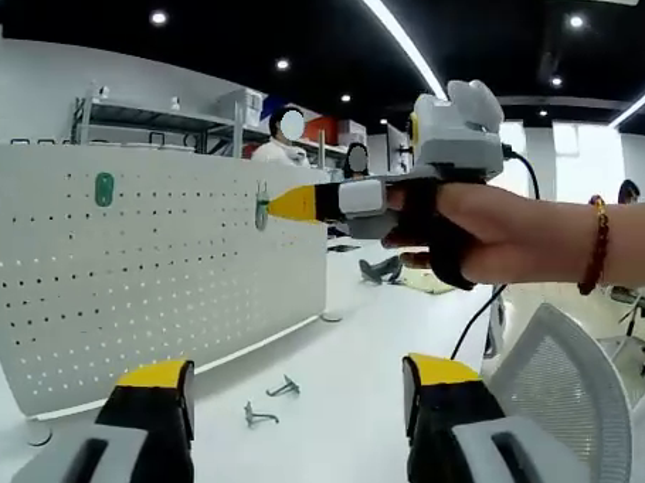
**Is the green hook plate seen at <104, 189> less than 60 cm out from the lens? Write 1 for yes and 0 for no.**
1

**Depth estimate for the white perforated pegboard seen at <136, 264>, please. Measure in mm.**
Roughly 362 mm.

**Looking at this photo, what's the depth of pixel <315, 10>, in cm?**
Roughly 245.8 cm.

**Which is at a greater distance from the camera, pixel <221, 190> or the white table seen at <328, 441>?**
Pixel <221, 190>.

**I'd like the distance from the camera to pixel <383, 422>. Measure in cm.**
Roughly 36.0 cm.

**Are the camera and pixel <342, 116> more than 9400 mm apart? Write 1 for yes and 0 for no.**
0

